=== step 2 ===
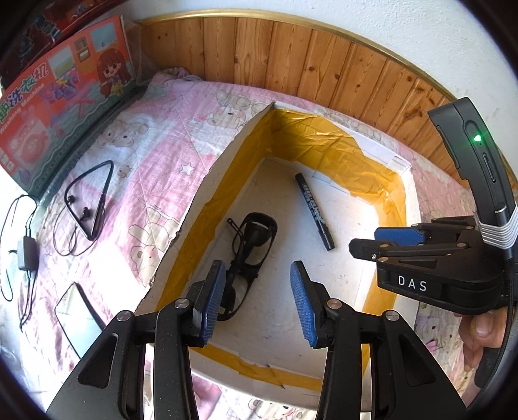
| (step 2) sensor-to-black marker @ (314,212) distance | 288 mm. |
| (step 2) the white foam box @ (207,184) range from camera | 179 mm. |
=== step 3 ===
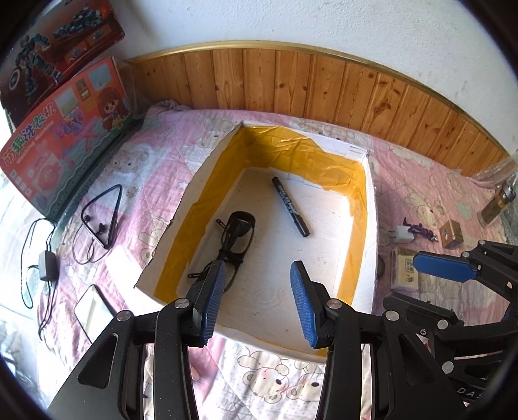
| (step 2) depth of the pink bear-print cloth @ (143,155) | 327 mm. |
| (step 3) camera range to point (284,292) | 276 mm. |
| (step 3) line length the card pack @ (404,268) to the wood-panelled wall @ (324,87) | 475 mm. |
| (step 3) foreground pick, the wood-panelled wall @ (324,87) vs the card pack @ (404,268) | The card pack. |
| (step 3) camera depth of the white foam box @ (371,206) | 221 mm. |
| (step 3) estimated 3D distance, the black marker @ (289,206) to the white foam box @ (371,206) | 152 mm. |
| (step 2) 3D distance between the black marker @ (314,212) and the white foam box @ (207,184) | 172 mm. |
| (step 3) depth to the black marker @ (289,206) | 345 mm. |
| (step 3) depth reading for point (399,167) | 435 mm. |
